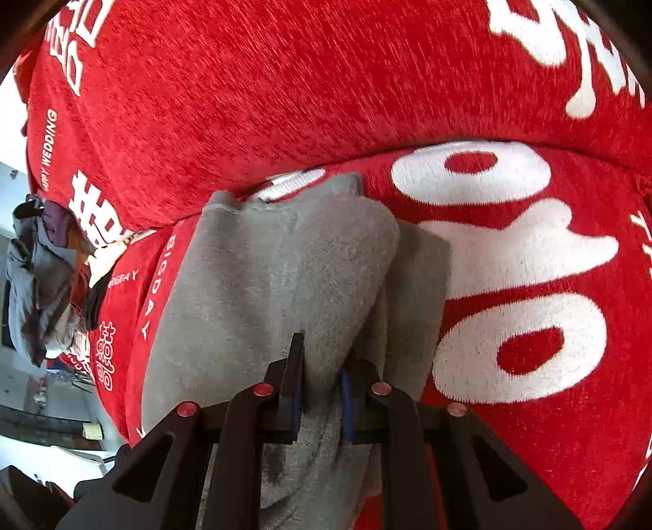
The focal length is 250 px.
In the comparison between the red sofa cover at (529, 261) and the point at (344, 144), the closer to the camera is the red sofa cover at (529, 261).
